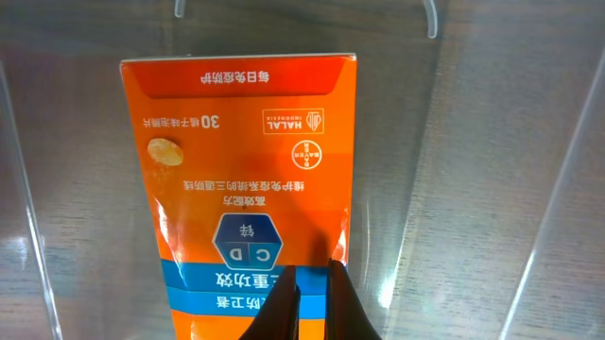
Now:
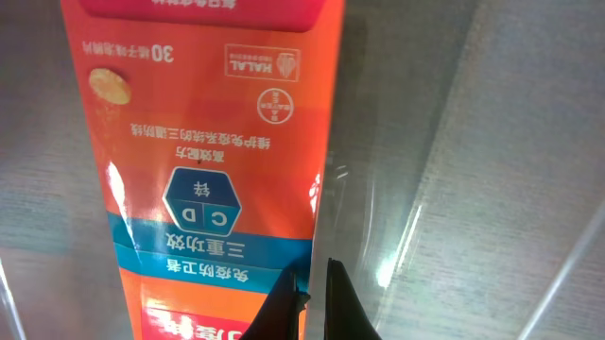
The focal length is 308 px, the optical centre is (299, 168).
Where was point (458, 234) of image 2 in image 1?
[449, 244]
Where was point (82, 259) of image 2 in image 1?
[105, 299]
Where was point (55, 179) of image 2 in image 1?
[82, 225]
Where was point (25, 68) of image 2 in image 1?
[61, 129]
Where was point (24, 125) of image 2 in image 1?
[56, 178]
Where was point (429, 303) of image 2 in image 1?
[431, 311]
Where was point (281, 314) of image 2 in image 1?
on the gripper
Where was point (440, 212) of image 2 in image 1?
[430, 226]
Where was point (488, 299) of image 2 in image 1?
[483, 302]
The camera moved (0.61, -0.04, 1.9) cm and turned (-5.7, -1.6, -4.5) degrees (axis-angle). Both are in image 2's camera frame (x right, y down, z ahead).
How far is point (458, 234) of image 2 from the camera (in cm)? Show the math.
In image 1: (449, 244)
Lens distortion: small
Without the rotation = (449, 244) rotated by (5.7, 1.6, 4.5) degrees = (451, 225)
Parallax in y = 225 - 234 = -9 px, too small to triangulate
Estimated depth: about 13.6 cm
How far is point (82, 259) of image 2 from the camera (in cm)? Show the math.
In image 1: (105, 299)
Lens distortion: small
Without the rotation = (105, 299) rotated by (5.7, 1.6, 4.5) degrees = (115, 248)
Parallax in x = 115 - 82 = 33 px
Pixels from centre = 115 - 299 = -184 px
Depth = (focal length * move right - pixels from centre * move ahead) / parallax = (308 * 0.61 - (-184) * 1.9) / 33 = (187.88 - (-349.6)) / 33 = 537.48 / 33 = 16.3 cm
